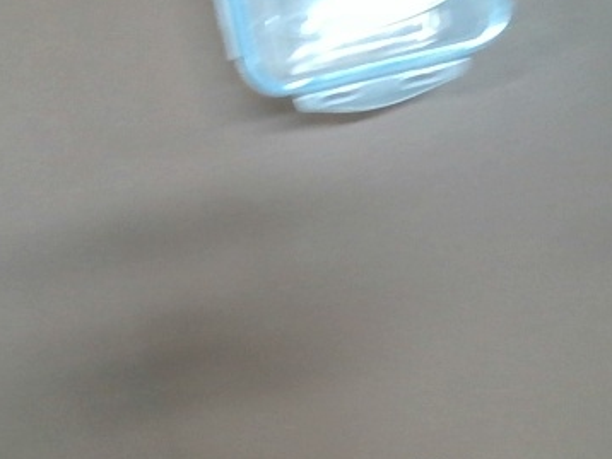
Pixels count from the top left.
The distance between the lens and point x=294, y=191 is 0.411 metres.
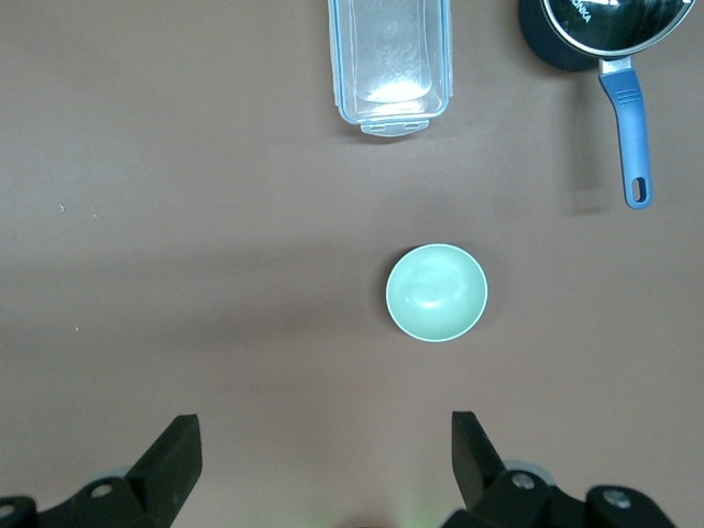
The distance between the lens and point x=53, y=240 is 0.623 metres.
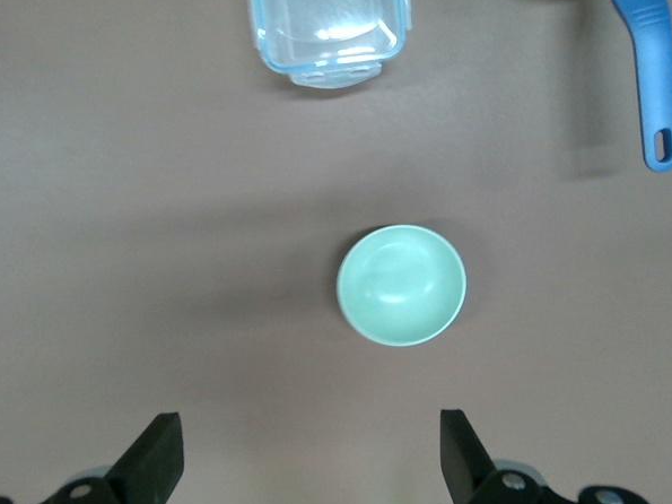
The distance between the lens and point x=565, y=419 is 0.550 metres.
